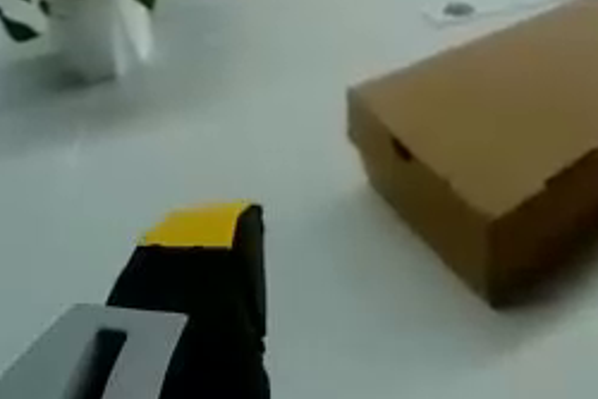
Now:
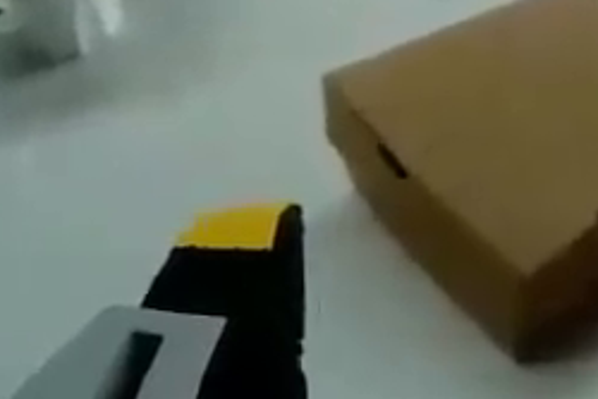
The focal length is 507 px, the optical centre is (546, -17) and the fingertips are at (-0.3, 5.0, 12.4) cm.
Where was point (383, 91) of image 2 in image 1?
[394, 100]
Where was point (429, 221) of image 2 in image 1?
[424, 197]
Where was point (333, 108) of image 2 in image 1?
[355, 113]
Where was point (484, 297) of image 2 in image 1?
[465, 254]
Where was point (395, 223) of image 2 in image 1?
[399, 203]
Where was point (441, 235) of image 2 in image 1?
[433, 207]
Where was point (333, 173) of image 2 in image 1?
[350, 167]
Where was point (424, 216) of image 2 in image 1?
[421, 193]
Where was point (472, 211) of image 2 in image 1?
[457, 181]
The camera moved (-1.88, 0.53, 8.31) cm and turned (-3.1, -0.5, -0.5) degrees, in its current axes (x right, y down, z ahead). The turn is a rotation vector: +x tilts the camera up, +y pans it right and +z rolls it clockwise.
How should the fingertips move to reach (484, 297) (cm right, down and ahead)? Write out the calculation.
In image 1: (465, 254)
Lens distortion: too large to triangulate
Depth ≈ 18.0 cm
Right of the camera ≈ -2.6 cm
Down from the camera ≈ 13.0 cm
Offset = (right, down, depth) − fingertips = (-2.6, 13.0, 18.0) − (-0.3, 5.0, 12.4) = (-2.3, 8.0, 5.6) cm
Between the fingers? no
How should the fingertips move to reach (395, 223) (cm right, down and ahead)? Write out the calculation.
In image 1: (399, 203)
Lens distortion: significant, but it mostly cancels in the depth
Without the rotation = (399, 203) rotated by (3.1, 0.5, 0.5) degrees = (405, 169)
Parallax in y = 169 − 223 = -54 px
Pixels from centre = 169 − (-17) = 186 px
Depth = (focal length × move down − pixels from centre × move ahead) / parallax = (507 × 0.53 − 186 × 8.31) / (-54) = (268.71 − 1545.66) / (-54) = -1276.95 / (-54) = 23.6 cm
Right of the camera ≈ -7.9 cm
Down from the camera ≈ 12.5 cm
Offset = (right, down, depth) − fingertips = (-7.9, 12.5, 23.6) − (-0.3, 5.0, 12.4) = (-7.6, 7.5, 11.2) cm
Between the fingers? no
